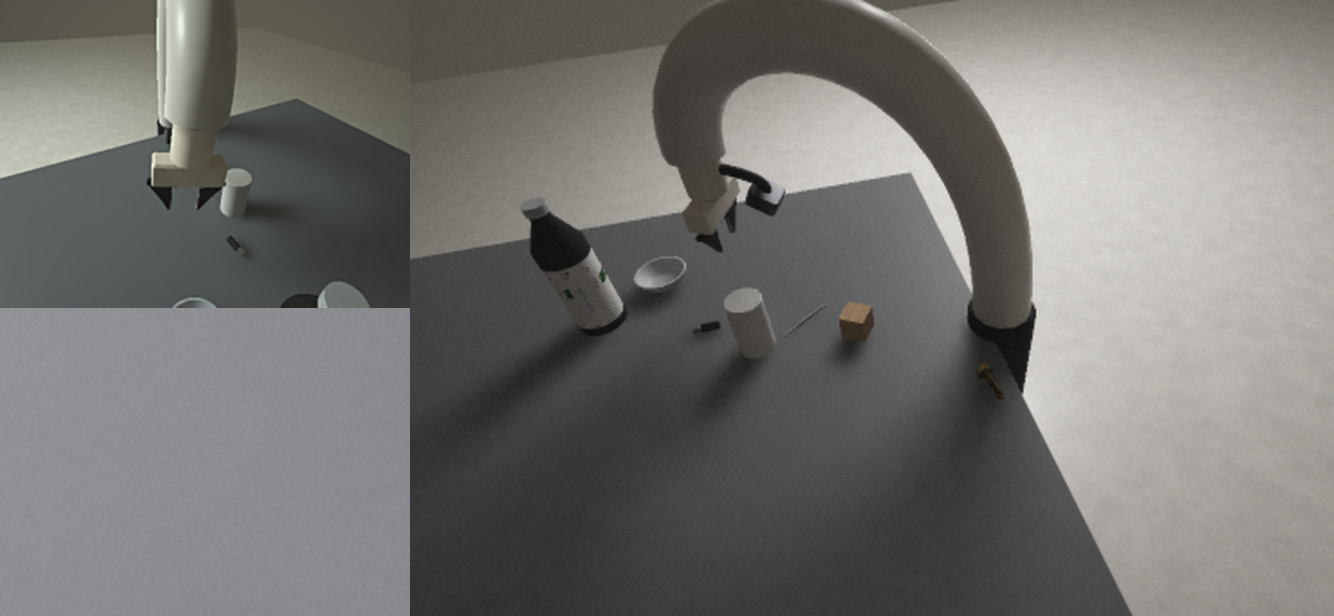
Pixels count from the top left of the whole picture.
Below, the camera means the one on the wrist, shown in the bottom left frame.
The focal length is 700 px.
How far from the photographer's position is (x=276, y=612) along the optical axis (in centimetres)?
21.2

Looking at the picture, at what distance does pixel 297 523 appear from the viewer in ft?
0.638

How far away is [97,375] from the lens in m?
0.174

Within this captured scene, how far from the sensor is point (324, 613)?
0.692 feet

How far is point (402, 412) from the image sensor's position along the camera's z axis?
17.5cm

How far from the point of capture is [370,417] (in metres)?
0.176

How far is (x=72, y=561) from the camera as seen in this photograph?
206mm

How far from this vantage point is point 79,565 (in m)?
0.207
